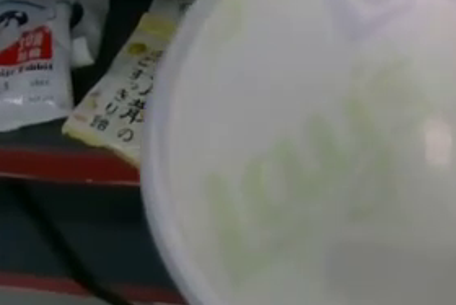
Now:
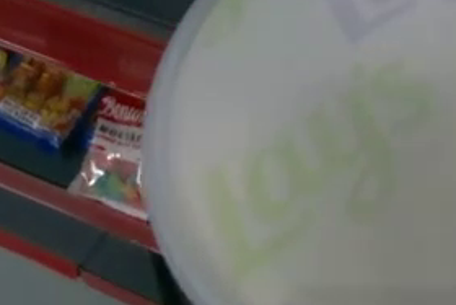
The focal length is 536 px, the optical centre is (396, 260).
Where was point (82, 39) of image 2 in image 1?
out of view
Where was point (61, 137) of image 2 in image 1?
out of view
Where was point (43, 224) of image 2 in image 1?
out of view
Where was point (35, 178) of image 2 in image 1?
out of view
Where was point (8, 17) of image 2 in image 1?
out of view
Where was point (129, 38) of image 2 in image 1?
out of view
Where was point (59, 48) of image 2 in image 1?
out of view
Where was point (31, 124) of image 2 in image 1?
out of view
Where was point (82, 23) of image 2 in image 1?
out of view
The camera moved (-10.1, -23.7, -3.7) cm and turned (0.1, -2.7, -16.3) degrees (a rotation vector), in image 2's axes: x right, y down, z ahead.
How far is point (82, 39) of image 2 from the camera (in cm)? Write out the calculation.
In image 1: out of view, so can't triangulate
Estimated depth ≈ 32.2 cm
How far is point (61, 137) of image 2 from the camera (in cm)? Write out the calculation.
In image 1: out of view, so can't triangulate
Estimated depth ≈ 75.2 cm
